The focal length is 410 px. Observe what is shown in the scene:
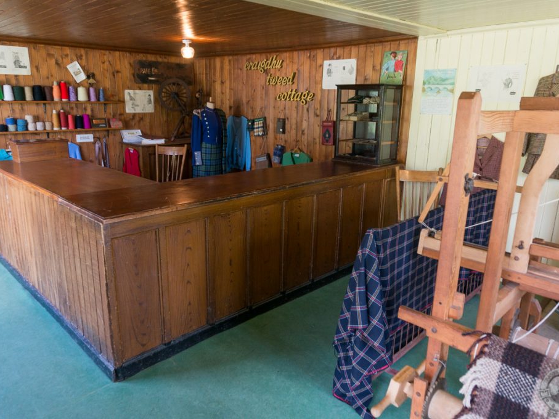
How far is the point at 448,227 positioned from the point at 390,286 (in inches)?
42.9

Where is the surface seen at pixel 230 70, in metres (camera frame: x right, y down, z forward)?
(-0.71, -2.03, 6.00)

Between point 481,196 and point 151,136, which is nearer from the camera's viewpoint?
point 481,196

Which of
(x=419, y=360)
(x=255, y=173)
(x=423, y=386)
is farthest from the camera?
(x=255, y=173)

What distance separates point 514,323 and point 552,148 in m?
0.72

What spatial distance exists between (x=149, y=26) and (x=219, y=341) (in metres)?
3.09

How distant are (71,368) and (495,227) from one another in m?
2.42

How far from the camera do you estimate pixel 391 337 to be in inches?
92.1

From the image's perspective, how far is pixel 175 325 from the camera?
2.55 metres

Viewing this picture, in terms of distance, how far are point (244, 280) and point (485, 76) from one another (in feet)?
8.83

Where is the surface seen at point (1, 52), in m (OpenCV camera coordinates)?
(-3.21, -1.81, 4.68)

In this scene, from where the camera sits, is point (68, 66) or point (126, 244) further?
point (68, 66)

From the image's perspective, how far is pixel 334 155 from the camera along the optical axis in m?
4.55

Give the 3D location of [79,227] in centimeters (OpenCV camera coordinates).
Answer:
(-116, 10, 235)

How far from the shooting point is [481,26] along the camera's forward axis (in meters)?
3.51

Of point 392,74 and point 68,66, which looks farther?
point 68,66

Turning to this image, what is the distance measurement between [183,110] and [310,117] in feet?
7.56

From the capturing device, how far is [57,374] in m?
2.37

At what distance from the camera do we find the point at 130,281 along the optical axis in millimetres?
2275

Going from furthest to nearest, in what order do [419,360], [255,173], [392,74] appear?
[392,74]
[255,173]
[419,360]

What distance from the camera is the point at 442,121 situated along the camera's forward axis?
393cm

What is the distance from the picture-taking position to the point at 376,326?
2.02m

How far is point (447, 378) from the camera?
2447 mm
